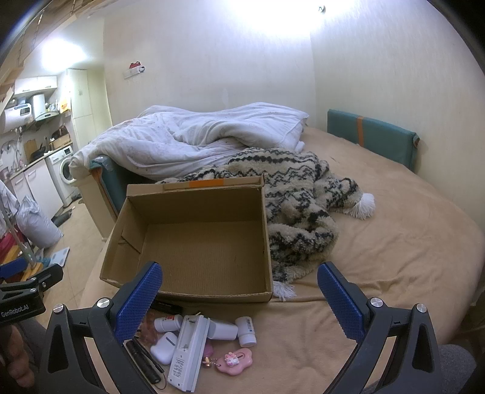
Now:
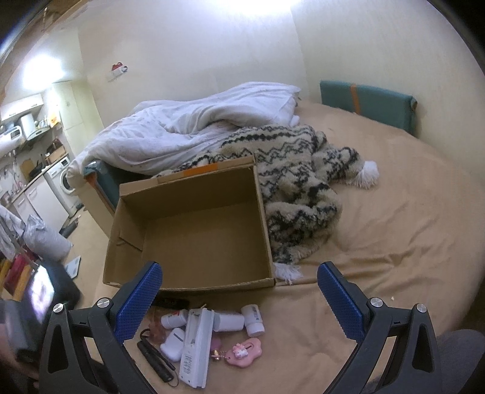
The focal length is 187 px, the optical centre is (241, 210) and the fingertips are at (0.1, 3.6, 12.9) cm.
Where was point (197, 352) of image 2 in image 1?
[190, 357]
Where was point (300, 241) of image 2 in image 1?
[296, 262]
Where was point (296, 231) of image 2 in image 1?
[294, 253]
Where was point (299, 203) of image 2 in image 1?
[298, 227]
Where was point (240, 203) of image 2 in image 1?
[244, 220]
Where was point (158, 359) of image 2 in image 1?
[146, 360]
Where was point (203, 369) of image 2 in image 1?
[194, 374]
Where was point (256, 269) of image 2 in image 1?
[254, 283]
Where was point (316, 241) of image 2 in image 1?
[311, 264]
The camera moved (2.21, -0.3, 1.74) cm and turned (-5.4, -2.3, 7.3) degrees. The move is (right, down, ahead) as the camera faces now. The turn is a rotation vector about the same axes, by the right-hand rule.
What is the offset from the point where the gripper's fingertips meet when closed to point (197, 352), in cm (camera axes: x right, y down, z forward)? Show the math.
In image 1: (190, 357)
Lens distortion: too large to triangulate
Estimated depth ≈ 18.9 cm
Right of the camera ≈ -5.8 cm
Down from the camera ≈ 18.7 cm
Offset = (right, down, depth) - fingertips = (-5.8, 18.7, 18.9) - (0.1, 3.6, 12.9) = (-5.9, 15.1, 6.0) cm
Would the fingertips close on that exact spot? no
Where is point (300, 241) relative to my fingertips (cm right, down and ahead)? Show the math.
In image 1: (296, 262)
Lens distortion: small
Without the rotation = (296, 262) rotated by (5.4, 2.3, -7.3) degrees = (308, 236)
Disparity in x = 308 - 300 = 8 px, too small to triangulate
Estimated depth ≈ 32.9 cm
Right of the camera ≈ 10.8 cm
Down from the camera ≈ 5.6 cm
Offset = (right, down, depth) - fingertips = (10.8, 5.6, 32.9) - (0.1, 3.6, 12.9) = (10.7, 2.0, 20.0) cm
Would the fingertips close on that exact spot? no
